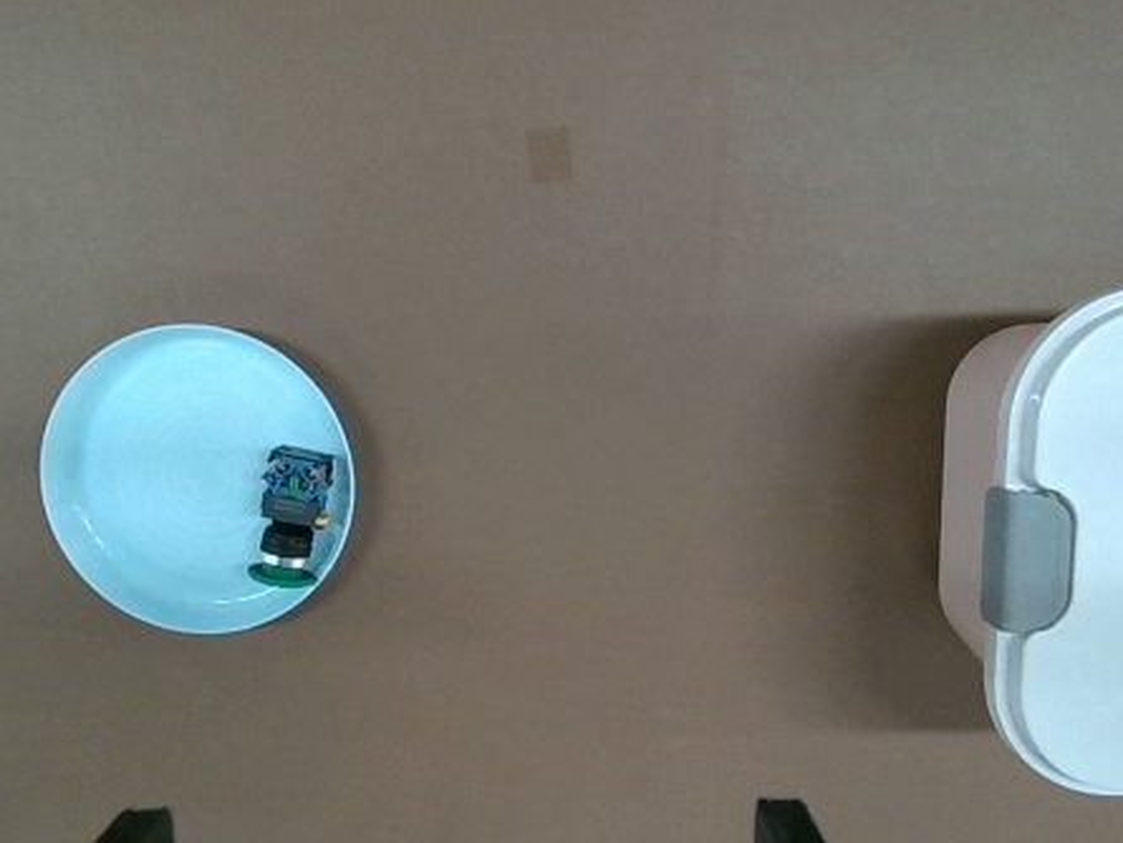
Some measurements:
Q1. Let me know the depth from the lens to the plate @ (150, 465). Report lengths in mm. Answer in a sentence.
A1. Along the camera's viewing axis, the plate @ (150, 465) is 581 mm out.

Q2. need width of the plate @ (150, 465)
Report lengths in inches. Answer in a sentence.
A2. The breadth of the plate @ (150, 465) is about 7.2 in.

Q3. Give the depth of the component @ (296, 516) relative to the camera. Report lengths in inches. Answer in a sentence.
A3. From the viewpoint of this photo, the component @ (296, 516) is 21.8 in away.

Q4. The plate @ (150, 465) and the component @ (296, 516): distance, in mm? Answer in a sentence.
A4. The plate @ (150, 465) and the component @ (296, 516) sit about 102 mm from each other.

